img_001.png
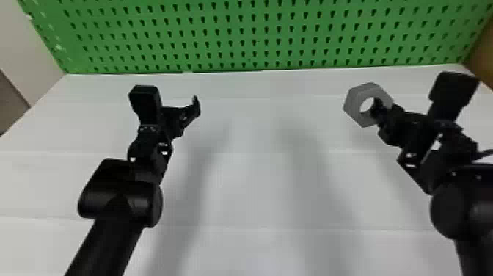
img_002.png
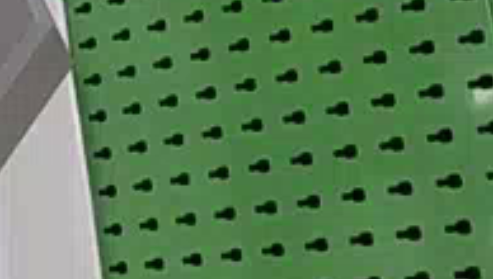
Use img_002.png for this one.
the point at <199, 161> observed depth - 67 centimetres
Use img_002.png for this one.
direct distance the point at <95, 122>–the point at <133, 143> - 6 centimetres
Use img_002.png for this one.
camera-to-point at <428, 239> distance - 62 centimetres
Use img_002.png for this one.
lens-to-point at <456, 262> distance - 61 centimetres
